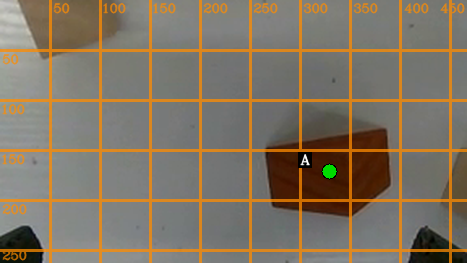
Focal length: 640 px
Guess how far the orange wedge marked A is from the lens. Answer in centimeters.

Looks like 27.5cm.

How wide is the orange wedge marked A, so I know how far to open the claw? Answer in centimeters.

Approximately 3.4cm.

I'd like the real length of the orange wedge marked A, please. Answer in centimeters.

That's around 5.6cm.

